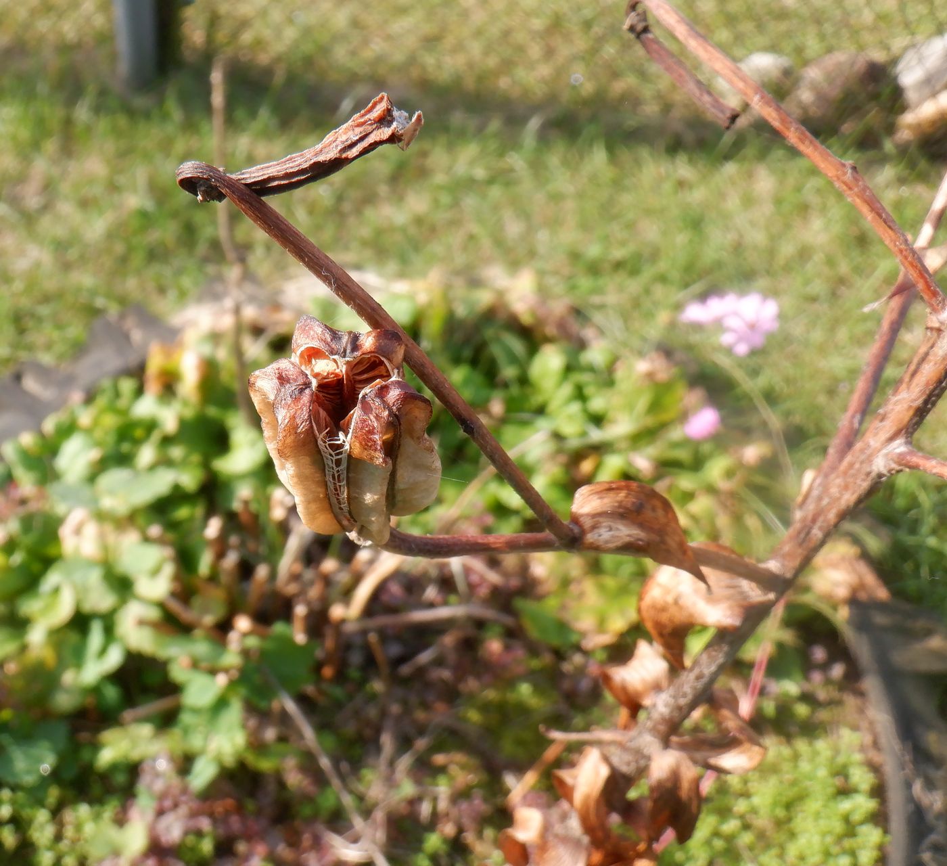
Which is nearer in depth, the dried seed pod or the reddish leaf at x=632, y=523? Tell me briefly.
It looks like the dried seed pod is nearer.
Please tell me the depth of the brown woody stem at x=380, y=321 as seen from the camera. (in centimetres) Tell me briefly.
Roughly 23.3 cm.
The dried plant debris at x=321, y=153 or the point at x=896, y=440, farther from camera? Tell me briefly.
Farther: the point at x=896, y=440
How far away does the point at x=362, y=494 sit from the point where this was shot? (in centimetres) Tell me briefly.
Its depth is about 24.3 cm.
